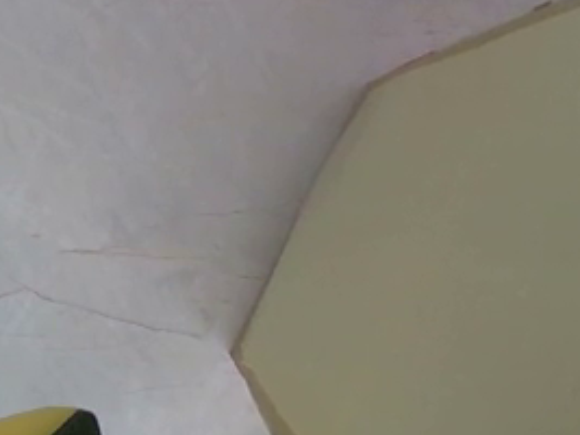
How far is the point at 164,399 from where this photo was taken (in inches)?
12.02

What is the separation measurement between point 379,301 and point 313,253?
8.0 centimetres

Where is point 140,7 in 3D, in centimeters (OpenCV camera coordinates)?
(-5.3, -7.4, 30.4)

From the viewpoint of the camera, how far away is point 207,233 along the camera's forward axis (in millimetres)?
308

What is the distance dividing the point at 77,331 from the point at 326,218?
95mm

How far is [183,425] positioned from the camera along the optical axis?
12.07 inches

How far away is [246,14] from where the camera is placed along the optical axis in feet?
1.018

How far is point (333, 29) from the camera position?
31.6 cm

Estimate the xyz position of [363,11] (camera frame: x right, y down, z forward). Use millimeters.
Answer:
(28, -78, 318)

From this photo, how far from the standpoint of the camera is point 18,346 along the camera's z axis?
29.8cm

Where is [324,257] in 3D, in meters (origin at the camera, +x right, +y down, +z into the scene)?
(0.011, 0.011, 0.250)

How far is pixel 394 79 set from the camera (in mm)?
289

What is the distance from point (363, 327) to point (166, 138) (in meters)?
0.141

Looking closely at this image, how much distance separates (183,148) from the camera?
307mm

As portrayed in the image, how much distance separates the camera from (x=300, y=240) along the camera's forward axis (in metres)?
0.290

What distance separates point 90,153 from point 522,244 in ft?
0.654
